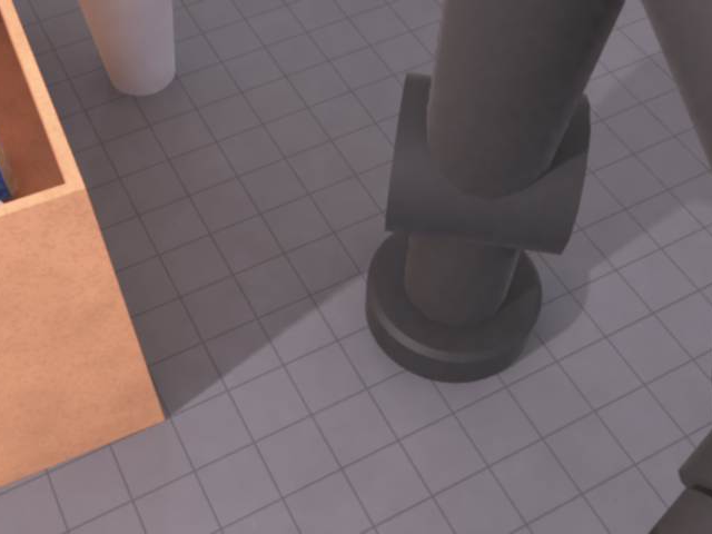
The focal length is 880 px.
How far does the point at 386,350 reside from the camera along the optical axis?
1.807 ft

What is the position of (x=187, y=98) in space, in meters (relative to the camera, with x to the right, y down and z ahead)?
(-0.131, -0.131, 0.680)

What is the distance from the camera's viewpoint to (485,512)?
0.504 metres

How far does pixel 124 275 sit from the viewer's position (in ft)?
1.922

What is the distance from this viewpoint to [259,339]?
1.843ft

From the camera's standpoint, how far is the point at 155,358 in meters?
0.551

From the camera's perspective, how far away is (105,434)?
509mm

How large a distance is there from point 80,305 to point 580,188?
23.9 centimetres

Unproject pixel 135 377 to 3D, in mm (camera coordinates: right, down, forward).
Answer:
(-120, 60, 475)

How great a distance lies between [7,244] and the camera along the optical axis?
13.81 inches

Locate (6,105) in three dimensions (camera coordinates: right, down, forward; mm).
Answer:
(-269, -124, 666)

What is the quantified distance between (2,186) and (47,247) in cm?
25.2

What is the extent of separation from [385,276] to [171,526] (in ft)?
0.639

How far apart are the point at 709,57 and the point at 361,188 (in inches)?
16.74

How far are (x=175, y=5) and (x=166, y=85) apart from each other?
0.319 feet

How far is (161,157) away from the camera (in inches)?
25.41

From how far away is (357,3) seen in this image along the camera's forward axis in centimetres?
74.9
